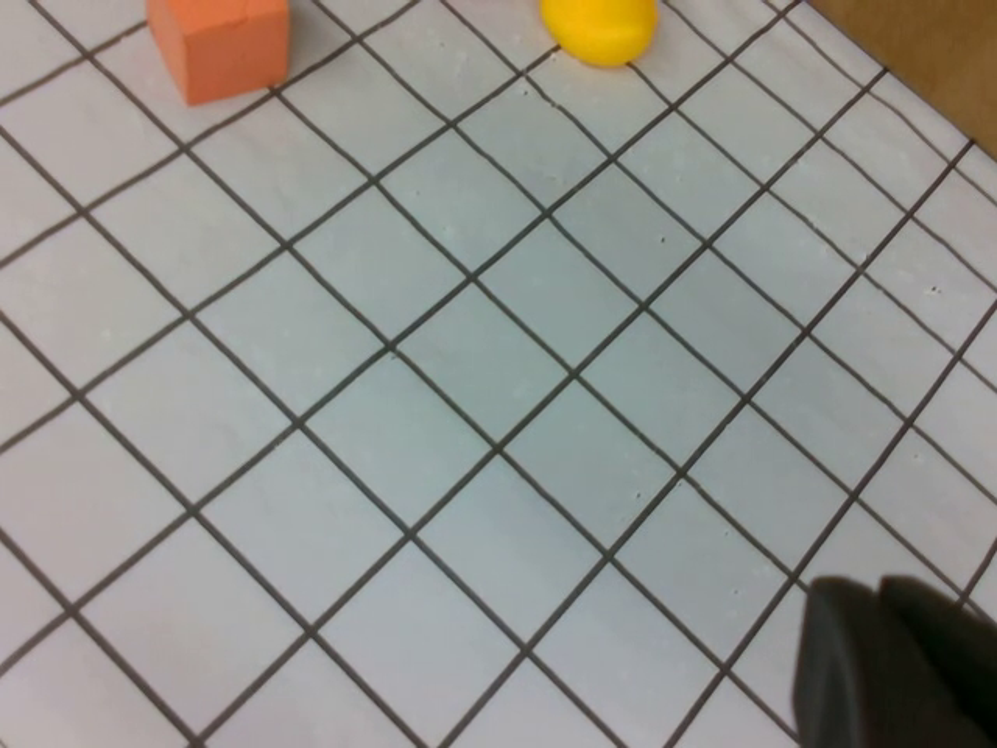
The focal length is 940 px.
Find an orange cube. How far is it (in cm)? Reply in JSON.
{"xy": [223, 47], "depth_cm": 30.8}
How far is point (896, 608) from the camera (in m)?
0.104
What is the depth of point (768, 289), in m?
0.352
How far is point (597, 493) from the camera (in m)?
0.304
